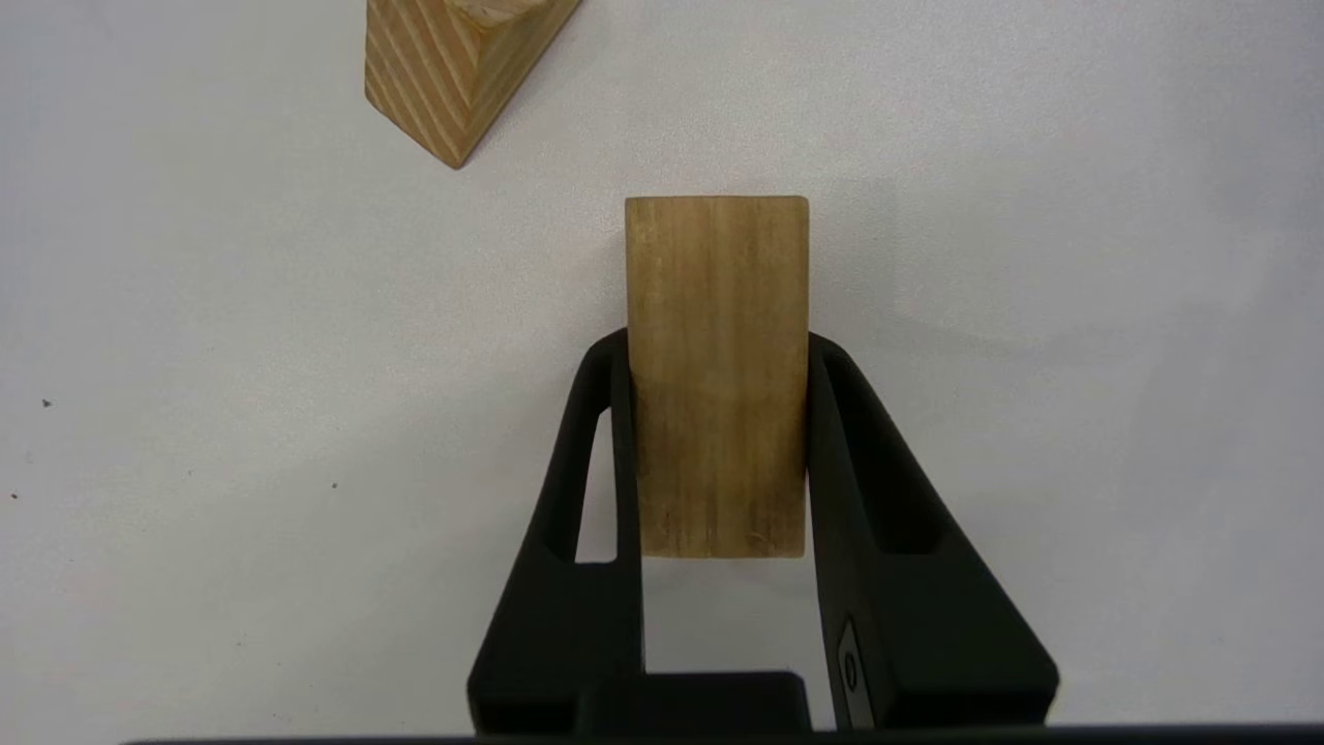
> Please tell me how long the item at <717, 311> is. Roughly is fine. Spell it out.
Six centimetres.
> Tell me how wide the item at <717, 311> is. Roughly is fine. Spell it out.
Three centimetres.
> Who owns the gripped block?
Can't tell from the photo.
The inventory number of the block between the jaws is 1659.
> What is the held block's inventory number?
The held block's inventory number is 1659.
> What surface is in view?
It is a smooth, pale white or light grey surface with a few dark specks.
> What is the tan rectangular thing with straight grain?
It is a wooden block.
